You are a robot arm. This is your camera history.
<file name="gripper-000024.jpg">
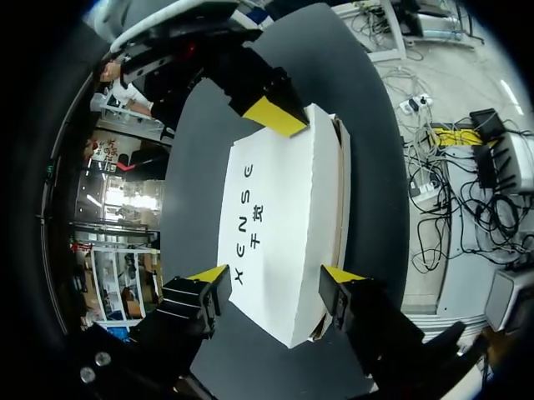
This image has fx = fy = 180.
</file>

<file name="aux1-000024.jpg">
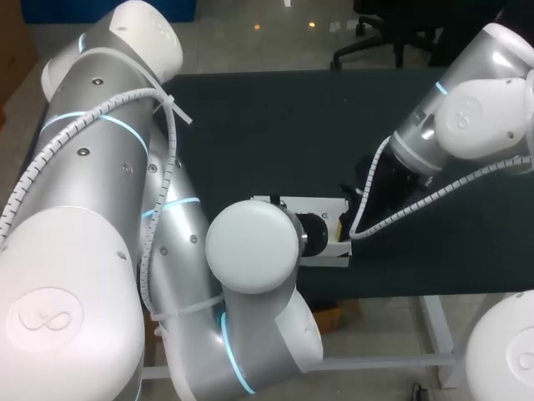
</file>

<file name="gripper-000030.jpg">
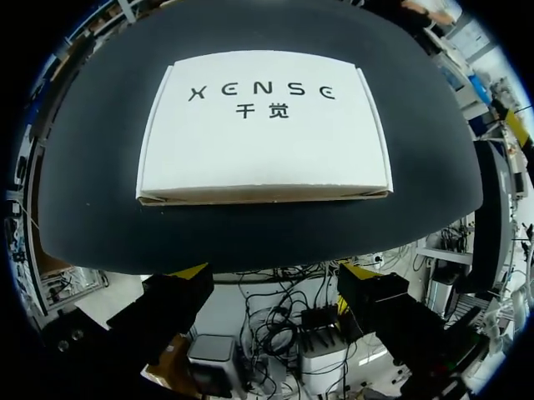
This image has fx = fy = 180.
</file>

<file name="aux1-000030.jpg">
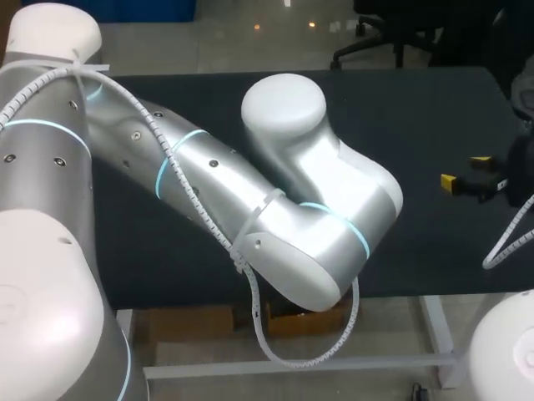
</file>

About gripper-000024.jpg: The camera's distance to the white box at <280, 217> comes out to 139 millimeters.
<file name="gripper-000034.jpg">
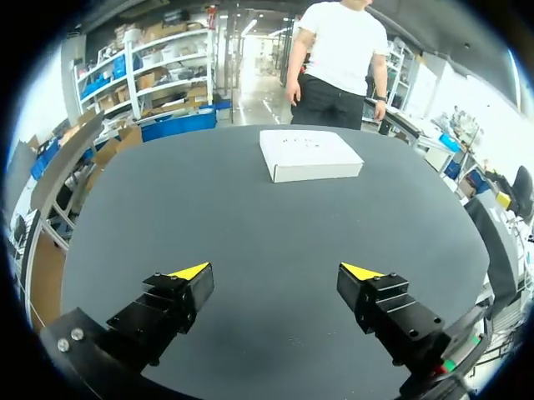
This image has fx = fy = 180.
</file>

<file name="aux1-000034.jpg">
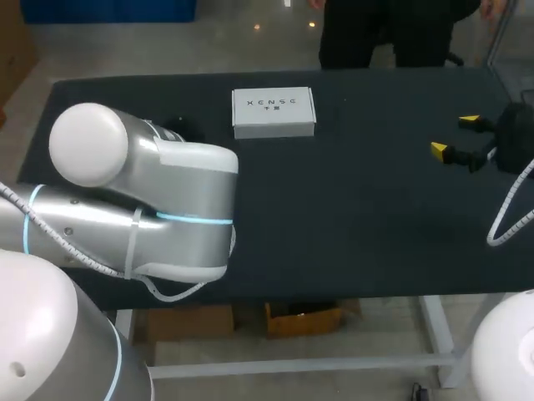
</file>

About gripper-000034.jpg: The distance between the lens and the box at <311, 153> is 345 millimeters.
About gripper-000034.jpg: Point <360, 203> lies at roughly 317 millimeters from the camera.
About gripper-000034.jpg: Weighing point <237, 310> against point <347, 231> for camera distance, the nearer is point <237, 310>.
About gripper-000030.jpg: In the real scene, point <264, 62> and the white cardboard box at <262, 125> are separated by 69 millimeters, point to point.
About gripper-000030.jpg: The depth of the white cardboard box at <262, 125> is 111 millimeters.
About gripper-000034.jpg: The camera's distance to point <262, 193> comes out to 310 millimeters.
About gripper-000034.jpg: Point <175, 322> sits 57 millimeters from the camera.
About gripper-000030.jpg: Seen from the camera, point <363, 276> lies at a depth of 82 millimeters.
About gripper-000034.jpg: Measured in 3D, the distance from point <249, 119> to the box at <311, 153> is 2307 millimeters.
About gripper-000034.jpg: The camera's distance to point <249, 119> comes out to 2303 millimeters.
